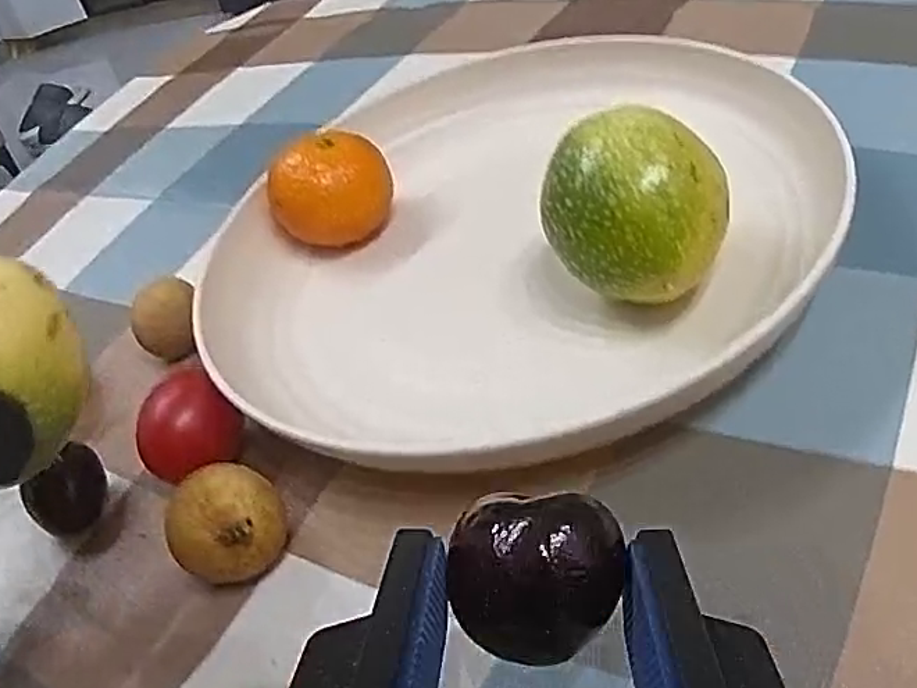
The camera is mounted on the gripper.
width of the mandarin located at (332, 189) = 1.8 in
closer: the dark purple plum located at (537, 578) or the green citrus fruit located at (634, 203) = the dark purple plum
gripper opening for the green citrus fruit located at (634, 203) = 2.0 in
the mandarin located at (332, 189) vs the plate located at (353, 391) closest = the plate
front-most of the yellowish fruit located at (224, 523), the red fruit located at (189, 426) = the yellowish fruit
